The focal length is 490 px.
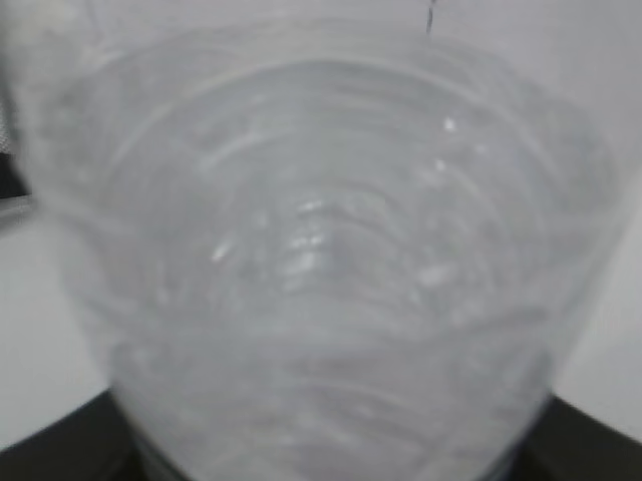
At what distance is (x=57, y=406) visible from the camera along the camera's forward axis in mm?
225

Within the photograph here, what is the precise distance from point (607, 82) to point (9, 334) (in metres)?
0.449

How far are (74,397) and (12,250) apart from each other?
122 mm

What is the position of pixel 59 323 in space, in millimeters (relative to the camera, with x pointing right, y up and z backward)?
(-138, -54, -261)

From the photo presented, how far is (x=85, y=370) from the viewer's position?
9.45 inches

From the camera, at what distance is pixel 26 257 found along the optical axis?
29.8 cm

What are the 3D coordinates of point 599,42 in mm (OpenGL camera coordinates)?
(219, 142, -394)

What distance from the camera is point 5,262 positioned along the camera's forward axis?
0.293 meters

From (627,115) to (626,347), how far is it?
0.218 metres

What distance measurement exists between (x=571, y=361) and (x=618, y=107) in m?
0.243

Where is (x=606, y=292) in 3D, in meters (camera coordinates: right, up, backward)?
(0.170, -0.043, -0.298)

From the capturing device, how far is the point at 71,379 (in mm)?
236

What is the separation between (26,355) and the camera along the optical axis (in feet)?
0.803

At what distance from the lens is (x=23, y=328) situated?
257 millimetres

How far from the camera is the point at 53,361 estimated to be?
0.243 meters

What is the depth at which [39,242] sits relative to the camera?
30.8cm
